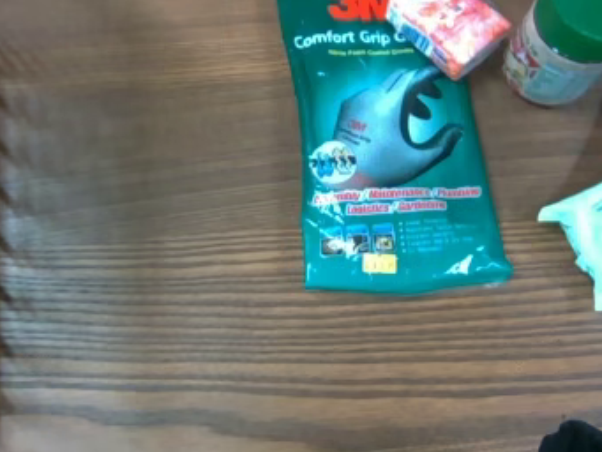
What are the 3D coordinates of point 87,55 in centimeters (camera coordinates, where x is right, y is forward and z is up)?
(-16.4, 43.8, 13.1)

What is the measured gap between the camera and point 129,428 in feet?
1.191

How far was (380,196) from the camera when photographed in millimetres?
388

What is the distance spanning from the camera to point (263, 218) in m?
0.404

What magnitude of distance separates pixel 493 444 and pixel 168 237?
10.06 inches

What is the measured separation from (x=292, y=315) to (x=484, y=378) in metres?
0.133

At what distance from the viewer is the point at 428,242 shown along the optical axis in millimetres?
382

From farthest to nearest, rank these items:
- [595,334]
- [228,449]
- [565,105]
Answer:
1. [565,105]
2. [595,334]
3. [228,449]

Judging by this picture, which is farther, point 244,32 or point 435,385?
point 244,32

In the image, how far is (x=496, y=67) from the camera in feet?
1.456

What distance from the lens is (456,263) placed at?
38.1 cm

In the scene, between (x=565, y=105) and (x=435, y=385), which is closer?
(x=435, y=385)

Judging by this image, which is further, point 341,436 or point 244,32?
point 244,32

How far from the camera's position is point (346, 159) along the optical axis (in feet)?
1.290

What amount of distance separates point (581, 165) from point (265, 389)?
27.7 centimetres

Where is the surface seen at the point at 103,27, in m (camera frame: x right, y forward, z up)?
(-0.154, 0.446, 0.155)

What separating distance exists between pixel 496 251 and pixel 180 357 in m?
0.222

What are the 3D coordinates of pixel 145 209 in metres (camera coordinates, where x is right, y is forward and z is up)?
(-0.110, 0.405, 0.012)

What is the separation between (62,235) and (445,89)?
291mm

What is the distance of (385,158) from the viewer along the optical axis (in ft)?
1.302

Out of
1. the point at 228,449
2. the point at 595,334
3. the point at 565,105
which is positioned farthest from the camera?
the point at 565,105

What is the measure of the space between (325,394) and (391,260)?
98 mm

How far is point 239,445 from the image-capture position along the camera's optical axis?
36.2 centimetres
